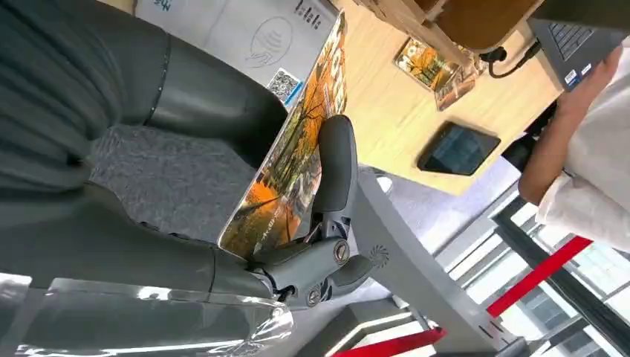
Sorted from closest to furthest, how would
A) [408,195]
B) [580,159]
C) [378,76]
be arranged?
[378,76]
[580,159]
[408,195]

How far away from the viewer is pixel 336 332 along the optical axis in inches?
113.47

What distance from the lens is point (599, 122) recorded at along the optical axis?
666 mm

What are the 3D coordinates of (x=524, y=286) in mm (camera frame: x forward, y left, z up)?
(1241, -816, -413)

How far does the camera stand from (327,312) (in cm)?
285.2

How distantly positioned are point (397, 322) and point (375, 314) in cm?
22.2

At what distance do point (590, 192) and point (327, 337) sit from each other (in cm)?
266.0

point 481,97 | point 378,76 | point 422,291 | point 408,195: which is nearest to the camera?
point 378,76

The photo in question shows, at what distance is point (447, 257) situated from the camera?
3.041 meters

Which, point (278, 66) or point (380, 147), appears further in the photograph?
point (380, 147)

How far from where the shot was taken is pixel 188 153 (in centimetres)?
111.9

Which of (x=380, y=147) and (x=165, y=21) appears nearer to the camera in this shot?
(x=165, y=21)

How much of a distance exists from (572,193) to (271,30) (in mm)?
806

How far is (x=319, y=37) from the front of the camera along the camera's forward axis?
223 mm

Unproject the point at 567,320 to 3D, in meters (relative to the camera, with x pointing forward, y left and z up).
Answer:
(2.739, -2.172, -1.201)

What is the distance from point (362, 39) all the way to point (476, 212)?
3.011m

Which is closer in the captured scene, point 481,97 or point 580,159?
point 481,97

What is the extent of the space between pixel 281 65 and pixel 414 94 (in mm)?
188

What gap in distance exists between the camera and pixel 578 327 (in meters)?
2.690

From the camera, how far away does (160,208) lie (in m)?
1.220

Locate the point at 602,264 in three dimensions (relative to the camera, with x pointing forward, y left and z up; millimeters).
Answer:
(2796, -2517, -735)

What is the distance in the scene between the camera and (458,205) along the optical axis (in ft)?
8.610

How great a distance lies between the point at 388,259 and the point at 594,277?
9.067ft
